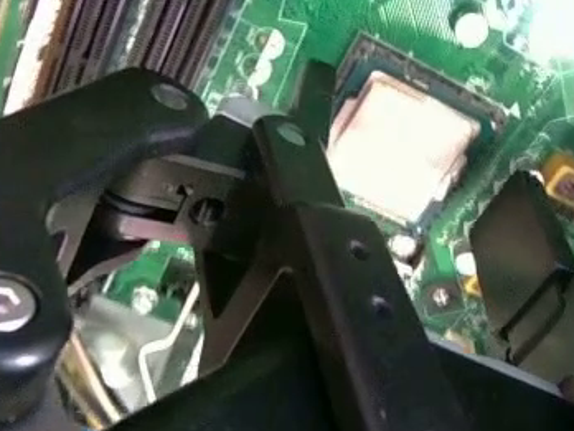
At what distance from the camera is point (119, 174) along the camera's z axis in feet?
0.302

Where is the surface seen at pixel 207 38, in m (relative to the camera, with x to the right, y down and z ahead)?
(-0.018, -0.041, 0.153)

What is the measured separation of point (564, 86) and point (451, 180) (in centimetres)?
3.6

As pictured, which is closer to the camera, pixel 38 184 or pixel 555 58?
pixel 38 184

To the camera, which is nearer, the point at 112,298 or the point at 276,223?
the point at 276,223

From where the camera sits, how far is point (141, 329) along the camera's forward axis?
222mm

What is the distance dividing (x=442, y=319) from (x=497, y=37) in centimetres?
8.9

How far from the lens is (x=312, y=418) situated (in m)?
0.069

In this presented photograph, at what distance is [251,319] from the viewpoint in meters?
0.098

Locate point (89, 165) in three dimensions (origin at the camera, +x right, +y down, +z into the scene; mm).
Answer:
(-25, -6, 87)

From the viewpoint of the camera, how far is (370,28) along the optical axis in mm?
150

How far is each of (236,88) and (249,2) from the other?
22 mm

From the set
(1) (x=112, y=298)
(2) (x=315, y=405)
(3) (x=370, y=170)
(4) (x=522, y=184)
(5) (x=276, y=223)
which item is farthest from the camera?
(1) (x=112, y=298)

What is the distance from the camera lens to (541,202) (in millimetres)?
137

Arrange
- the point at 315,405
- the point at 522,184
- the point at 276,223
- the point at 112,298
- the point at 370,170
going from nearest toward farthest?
the point at 315,405 < the point at 276,223 < the point at 522,184 < the point at 370,170 < the point at 112,298

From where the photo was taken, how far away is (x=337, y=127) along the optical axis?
6.28 inches

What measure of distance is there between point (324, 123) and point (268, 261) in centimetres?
3.9

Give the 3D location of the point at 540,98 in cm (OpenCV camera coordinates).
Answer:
(6.2, -2.9, 15.4)

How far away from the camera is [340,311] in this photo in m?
0.076

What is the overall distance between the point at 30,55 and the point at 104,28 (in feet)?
0.060

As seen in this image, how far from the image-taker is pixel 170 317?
20.5cm

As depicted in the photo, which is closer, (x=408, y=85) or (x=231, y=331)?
(x=231, y=331)
